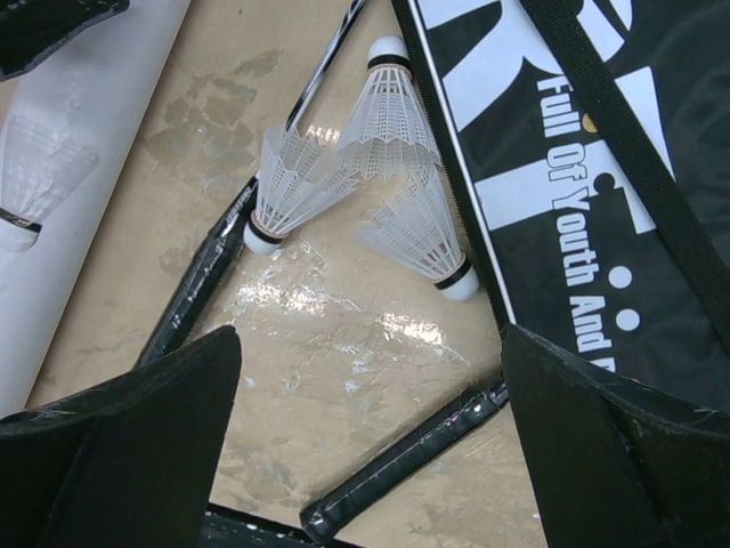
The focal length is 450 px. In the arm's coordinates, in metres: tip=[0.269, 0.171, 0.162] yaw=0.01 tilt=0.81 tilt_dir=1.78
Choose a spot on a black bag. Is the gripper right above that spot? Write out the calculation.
Black bag: pixel (684, 91)
Going straight down, the gripper lands at: (418, 288)
Gap right in the picture ≈ 0.139 m
Gap up in the picture ≈ 0.108 m
Picture right, in the arm's axes = (cos(yaw), sin(yaw)) = (cos(0.01), sin(0.01)) = (1.000, 0.010)
Picture up, in the arm's axes = (-sin(yaw), cos(yaw)) = (-0.010, 1.000)
Move = gap right × picture right + gap up × picture up = 0.139 × (1.000, 0.010) + 0.108 × (-0.010, 1.000) = (0.138, 0.109) m
New position = tip + move = (0.269, 0.171) + (0.138, 0.109) = (0.407, 0.280) m
Distance to move = √(0.138² + 0.109²) = 0.176 m
Lined up (within 0.02 m)? 0.176 ≥ 0.02, so no
